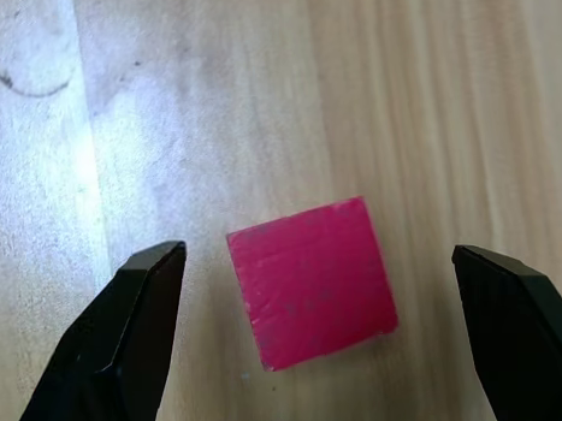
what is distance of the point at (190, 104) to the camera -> Roughly 17.0 cm
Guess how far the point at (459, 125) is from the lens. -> Roughly 17.7 cm
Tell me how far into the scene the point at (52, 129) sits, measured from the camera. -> Roughly 16.4 cm
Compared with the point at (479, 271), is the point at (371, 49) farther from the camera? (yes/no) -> Yes
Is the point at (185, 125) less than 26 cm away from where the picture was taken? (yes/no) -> Yes
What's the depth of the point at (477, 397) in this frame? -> Roughly 16.7 cm
